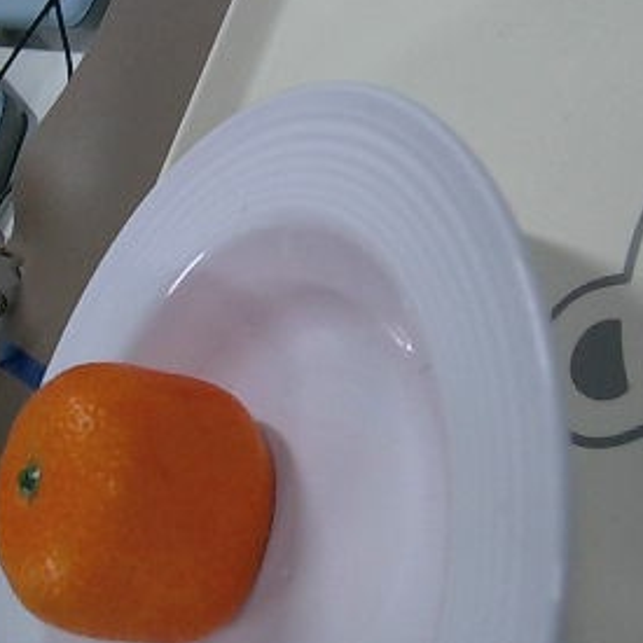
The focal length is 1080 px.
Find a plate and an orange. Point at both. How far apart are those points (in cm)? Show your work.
Plate: pixel (419, 485), depth: about 21.9 cm
Orange: pixel (136, 499), depth: about 23.1 cm
Offset in the image plane: about 5.9 cm
Depth offset = 23.1 - 21.9 = 1.2 cm
Distance = sqrt(offset in the image plane^2 + depth offset^2) = sqrt(5.9^2 + 1.2^2) = 6.0 cm
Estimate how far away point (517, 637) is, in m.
0.146
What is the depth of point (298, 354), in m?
0.256
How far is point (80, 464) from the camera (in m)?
0.232
